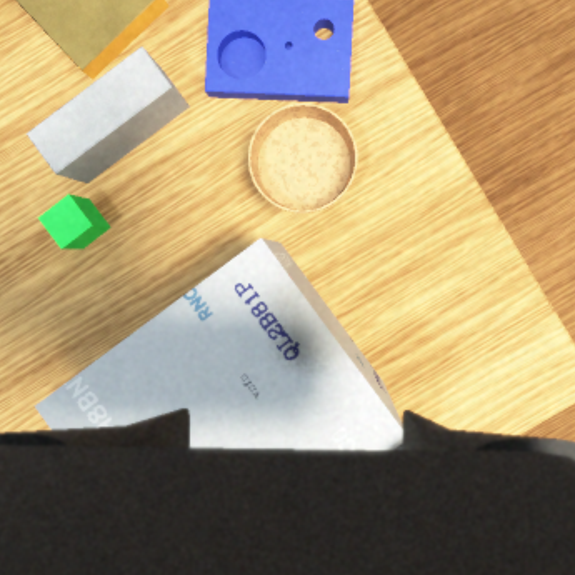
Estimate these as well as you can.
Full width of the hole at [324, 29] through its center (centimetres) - 1.2 centimetres
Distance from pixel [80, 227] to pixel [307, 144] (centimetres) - 12.9 centimetres
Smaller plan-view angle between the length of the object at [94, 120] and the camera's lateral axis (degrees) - 36 degrees
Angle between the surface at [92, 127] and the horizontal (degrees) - 0 degrees
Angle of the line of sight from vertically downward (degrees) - 7 degrees
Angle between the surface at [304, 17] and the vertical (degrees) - 90 degrees
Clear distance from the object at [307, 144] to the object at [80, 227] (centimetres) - 8.8 centimetres
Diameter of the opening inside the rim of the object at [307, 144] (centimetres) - 5.5 centimetres
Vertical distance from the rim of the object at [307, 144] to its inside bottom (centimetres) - 1.6 centimetres
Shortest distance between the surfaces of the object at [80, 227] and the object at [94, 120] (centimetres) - 0.9 centimetres
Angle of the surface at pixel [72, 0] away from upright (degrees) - 90 degrees
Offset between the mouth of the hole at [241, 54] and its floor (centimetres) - 0.8 centimetres
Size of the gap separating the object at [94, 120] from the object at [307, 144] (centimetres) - 4.5 centimetres
